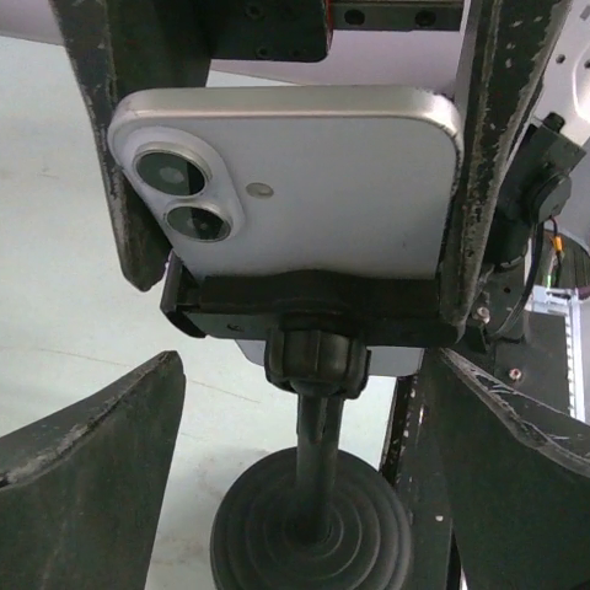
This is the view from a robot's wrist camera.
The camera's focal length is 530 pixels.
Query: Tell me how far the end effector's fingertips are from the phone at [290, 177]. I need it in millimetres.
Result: 59 mm
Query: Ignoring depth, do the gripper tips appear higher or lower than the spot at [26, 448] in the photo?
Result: higher
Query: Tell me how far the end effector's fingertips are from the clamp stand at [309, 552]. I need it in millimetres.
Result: 167 mm
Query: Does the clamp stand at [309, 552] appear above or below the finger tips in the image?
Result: below
